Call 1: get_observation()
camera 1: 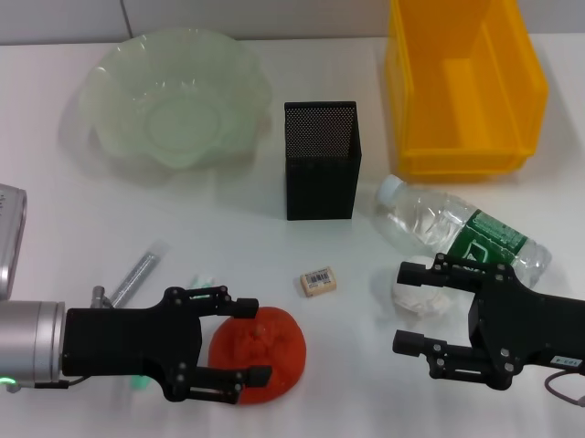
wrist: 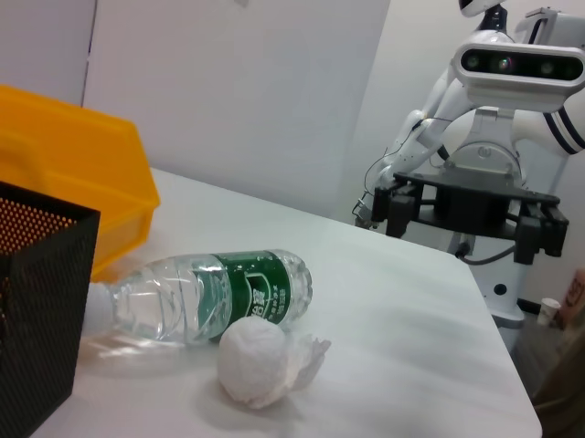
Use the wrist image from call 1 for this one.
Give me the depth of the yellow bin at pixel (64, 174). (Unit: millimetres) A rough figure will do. 489
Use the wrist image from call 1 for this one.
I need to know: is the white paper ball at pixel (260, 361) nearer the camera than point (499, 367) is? yes
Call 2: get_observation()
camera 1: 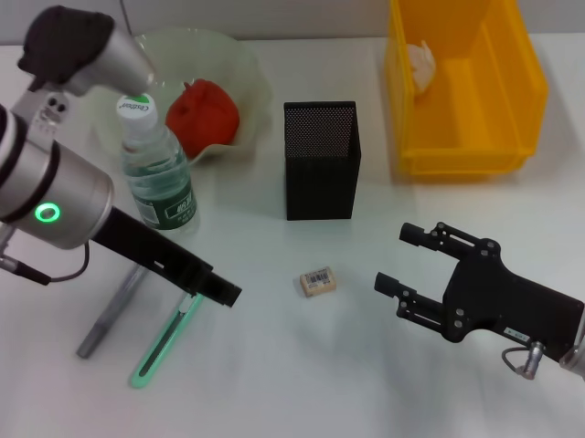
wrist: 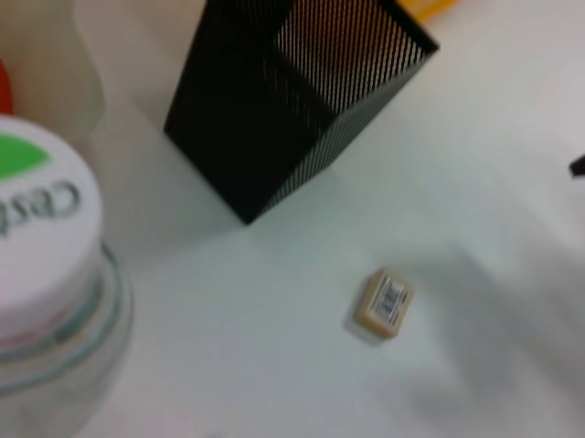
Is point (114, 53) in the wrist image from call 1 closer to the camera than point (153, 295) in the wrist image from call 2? no
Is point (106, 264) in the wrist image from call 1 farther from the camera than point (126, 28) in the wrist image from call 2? yes
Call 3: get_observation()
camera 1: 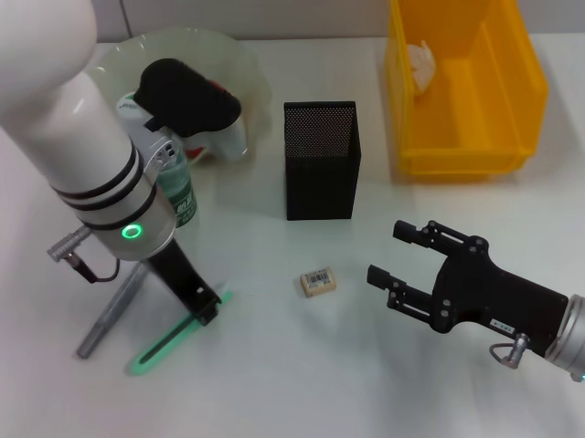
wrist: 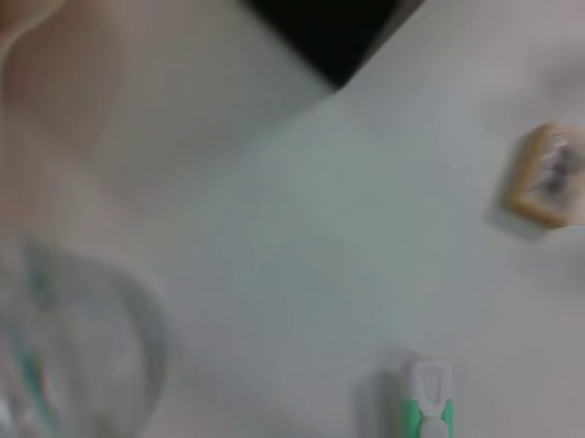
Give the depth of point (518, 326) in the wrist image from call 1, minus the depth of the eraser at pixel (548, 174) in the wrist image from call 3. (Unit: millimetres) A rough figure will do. 1733
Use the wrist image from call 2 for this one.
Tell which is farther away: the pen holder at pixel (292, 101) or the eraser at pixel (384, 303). eraser
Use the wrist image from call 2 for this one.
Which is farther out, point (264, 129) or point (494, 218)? point (494, 218)
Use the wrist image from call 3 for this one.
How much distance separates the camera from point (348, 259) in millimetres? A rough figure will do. 204
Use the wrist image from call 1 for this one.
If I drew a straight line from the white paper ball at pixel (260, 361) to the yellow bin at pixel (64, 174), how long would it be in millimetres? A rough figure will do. 270
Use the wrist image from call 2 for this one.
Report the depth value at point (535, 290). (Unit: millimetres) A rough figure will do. 360
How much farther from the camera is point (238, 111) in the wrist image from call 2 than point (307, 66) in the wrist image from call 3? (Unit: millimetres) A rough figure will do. 36
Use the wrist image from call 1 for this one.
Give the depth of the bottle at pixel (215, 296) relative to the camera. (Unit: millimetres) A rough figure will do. 377
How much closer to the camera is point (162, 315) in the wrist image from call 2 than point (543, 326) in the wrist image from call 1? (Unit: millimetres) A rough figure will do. 2421
